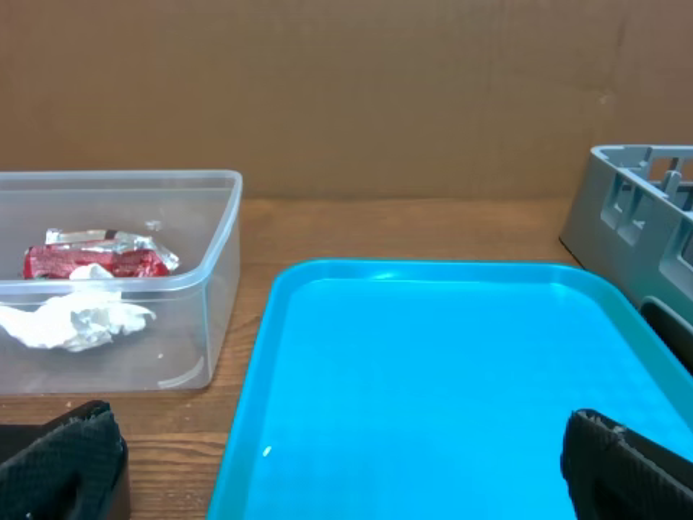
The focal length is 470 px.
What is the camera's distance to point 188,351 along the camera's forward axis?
297mm

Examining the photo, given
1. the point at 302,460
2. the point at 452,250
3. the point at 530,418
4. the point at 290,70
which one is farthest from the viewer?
the point at 290,70

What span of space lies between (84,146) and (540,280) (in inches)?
22.14

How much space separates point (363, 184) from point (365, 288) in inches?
8.91

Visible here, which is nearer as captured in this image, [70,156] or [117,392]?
[117,392]

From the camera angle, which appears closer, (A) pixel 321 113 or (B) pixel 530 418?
(B) pixel 530 418

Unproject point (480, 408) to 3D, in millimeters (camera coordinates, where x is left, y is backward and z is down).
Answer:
(-88, -310, 98)

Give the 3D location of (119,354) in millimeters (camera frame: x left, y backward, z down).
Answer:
(144, -295, 60)

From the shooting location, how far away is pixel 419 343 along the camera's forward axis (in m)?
0.366

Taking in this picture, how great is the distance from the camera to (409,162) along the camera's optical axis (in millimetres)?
604

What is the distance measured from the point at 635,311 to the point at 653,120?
0.328 m

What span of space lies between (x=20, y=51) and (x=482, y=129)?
1.823ft

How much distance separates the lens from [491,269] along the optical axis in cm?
43.8

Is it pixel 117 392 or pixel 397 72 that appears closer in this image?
pixel 117 392

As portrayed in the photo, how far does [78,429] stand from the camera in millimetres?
81

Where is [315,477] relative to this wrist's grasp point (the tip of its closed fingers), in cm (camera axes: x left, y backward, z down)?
(1.6, -17.0, 8.9)

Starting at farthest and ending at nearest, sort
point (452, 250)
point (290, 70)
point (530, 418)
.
point (290, 70) → point (452, 250) → point (530, 418)

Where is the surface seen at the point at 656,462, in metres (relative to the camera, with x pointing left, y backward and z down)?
(-0.047, -0.071, 0.031)

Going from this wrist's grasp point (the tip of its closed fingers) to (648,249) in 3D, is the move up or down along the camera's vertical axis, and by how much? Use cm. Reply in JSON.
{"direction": "up", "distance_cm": 4.3}

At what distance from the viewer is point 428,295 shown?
42.1cm

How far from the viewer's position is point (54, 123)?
57.8 cm

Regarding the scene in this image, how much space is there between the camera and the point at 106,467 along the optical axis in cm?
9.0

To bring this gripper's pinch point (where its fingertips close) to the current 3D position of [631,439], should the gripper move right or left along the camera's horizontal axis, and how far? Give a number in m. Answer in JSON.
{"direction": "right", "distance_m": 0.050}

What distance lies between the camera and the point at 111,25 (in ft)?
1.713

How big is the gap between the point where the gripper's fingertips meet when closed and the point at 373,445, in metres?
0.205

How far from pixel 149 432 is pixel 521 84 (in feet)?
1.736

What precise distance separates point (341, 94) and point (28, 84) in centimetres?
37.7
